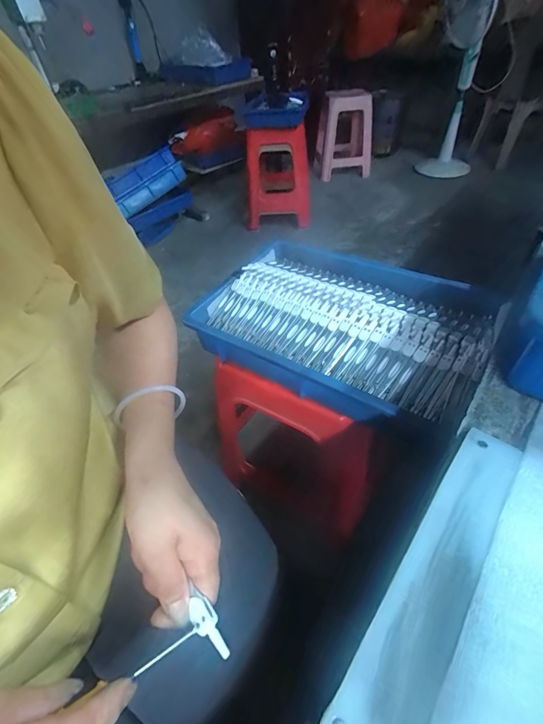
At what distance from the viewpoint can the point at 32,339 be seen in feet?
0.644

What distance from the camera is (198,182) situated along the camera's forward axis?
1.835m

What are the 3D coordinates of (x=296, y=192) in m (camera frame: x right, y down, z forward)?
(0.128, -0.863, 1.654)

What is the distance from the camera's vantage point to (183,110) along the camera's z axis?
1685 millimetres

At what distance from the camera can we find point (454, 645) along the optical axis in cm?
16.0

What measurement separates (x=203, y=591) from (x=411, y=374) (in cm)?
33.7

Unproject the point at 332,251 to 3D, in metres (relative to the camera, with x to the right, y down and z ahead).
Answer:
(0.286, -0.522, 1.539)

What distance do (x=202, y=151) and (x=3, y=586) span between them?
6.698ft

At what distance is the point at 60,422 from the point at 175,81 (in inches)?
78.37

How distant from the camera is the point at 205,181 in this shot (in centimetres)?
183.2

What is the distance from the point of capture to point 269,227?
176.4cm

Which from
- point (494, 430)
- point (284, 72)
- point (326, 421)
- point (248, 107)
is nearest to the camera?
point (494, 430)

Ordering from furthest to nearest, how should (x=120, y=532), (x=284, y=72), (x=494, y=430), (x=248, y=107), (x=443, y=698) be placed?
(x=284, y=72) → (x=248, y=107) → (x=120, y=532) → (x=494, y=430) → (x=443, y=698)

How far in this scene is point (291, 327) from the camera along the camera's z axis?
1.642ft

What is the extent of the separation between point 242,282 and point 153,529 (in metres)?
0.421

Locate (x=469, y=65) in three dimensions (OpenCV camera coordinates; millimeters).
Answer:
(953, -1424, 1562)

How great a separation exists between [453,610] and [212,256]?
6.445ft

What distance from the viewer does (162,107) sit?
166.4 cm

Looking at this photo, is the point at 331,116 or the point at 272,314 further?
the point at 331,116

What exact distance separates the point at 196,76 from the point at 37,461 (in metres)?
1.965

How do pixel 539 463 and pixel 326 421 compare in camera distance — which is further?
pixel 326 421

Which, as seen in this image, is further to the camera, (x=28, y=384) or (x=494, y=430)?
(x=494, y=430)

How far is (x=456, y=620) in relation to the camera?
0.166m
